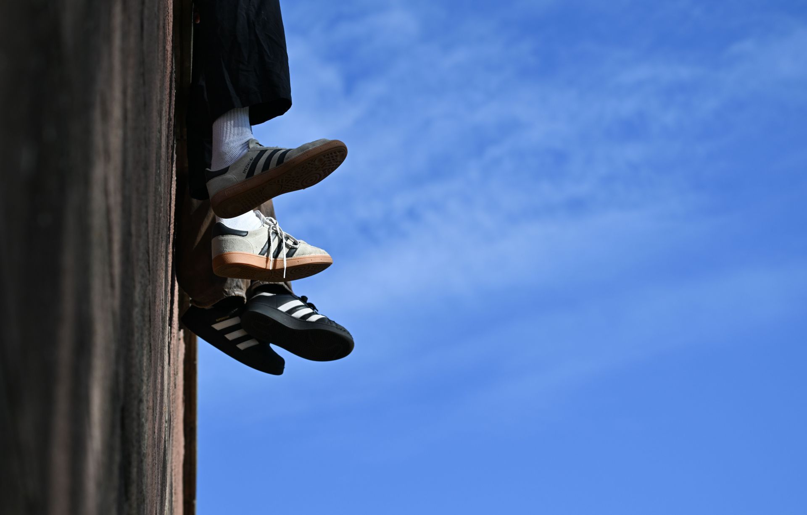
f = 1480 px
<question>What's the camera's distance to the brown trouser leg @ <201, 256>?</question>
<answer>From where the picture was taken, the brown trouser leg @ <201, 256> is about 2.93 metres away.</answer>
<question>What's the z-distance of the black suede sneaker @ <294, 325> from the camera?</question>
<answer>The black suede sneaker @ <294, 325> lies at roughly 2.90 metres from the camera.</answer>
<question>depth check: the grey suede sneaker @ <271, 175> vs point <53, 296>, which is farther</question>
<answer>Of the pair the grey suede sneaker @ <271, 175> and point <53, 296>, the one farther out is the grey suede sneaker @ <271, 175>.</answer>
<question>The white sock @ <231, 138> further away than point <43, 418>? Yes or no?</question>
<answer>Yes</answer>
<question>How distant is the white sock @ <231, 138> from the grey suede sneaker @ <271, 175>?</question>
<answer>The distance separating the grey suede sneaker @ <271, 175> and the white sock @ <231, 138> is roughly 0.16 metres.</answer>
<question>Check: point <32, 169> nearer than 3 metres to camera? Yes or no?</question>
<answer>Yes</answer>
